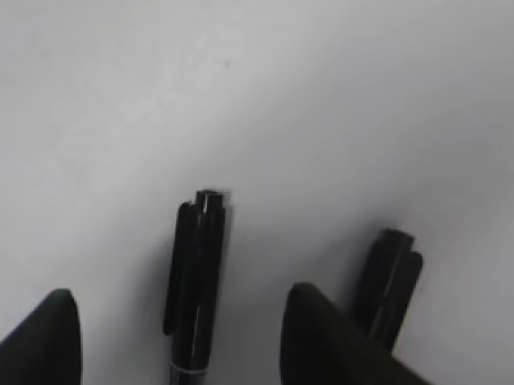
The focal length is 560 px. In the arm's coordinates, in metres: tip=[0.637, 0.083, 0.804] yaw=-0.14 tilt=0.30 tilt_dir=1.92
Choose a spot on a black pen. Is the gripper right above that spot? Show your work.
Black pen: at (201, 219)
Going straight down, the gripper lands at: (197, 286)
Offset right in the picture ≈ 0.000 m
Offset up in the picture ≈ 0.018 m
Picture right, in the arm's axes = (cos(yaw), sin(yaw)) = (cos(-0.14), sin(-0.14)) = (0.990, -0.140)
Picture up, in the arm's axes = (-sin(yaw), cos(yaw)) = (0.140, 0.990)
Move = offset right × picture right + offset up × picture up = 0.000 × (0.990, -0.140) + 0.018 × (0.140, 0.990) = (0.003, 0.018) m
Goal = tip + move = (0.637, 0.083) + (0.003, 0.018) = (0.640, 0.101) m
Length of the move = √(0.003² + 0.018²) = 0.018 m
Lined up (within 0.02 m)? 0.018 < 0.02, so yes
